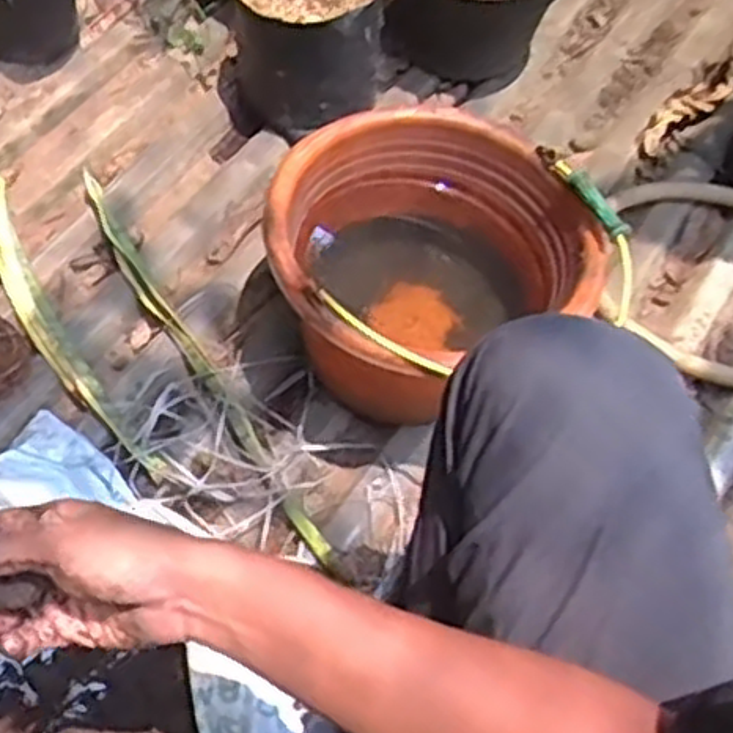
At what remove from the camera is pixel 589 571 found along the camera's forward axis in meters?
0.45

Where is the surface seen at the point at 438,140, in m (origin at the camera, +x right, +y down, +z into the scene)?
(0.062, -0.207, 0.910)

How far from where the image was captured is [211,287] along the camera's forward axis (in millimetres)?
975

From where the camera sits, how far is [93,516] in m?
0.47

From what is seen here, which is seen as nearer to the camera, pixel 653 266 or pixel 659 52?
pixel 653 266

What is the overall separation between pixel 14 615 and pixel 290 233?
42.1 cm

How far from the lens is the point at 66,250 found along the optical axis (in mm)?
995

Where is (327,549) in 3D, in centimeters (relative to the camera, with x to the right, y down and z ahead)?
(-3.5, 16.1, 84.2)

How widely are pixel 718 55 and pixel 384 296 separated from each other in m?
0.65

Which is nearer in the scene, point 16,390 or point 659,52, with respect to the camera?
point 16,390

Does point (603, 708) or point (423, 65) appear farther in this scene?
point (423, 65)

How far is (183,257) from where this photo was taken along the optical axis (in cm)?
100.2

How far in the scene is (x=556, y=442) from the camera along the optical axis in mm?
449

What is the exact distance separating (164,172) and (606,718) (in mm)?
826

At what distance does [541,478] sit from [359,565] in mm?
424

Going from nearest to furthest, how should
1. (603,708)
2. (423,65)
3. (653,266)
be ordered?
(603,708), (653,266), (423,65)

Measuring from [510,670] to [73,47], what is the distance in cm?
100.2

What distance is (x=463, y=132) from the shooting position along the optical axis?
2.956 ft

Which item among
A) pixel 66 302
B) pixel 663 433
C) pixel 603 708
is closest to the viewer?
pixel 603 708

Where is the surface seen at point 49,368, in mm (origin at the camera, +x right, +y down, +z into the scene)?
(-308, 2, 906)

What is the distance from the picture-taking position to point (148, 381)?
0.91 metres

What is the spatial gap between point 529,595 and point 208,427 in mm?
487

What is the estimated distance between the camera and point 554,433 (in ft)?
1.47
